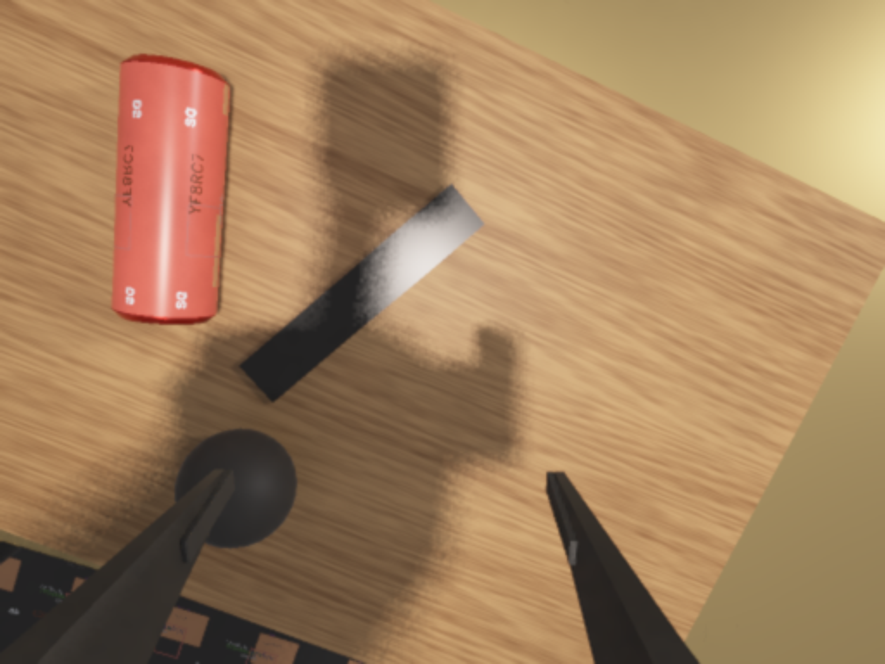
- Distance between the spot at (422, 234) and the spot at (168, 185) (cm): 13.9
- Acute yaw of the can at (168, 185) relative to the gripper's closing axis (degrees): 84
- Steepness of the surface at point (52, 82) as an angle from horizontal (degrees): 0
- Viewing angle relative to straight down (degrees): 9
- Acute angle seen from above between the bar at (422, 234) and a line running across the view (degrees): 40
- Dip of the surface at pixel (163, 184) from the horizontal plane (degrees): 14
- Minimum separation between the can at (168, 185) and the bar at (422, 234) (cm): 3.3
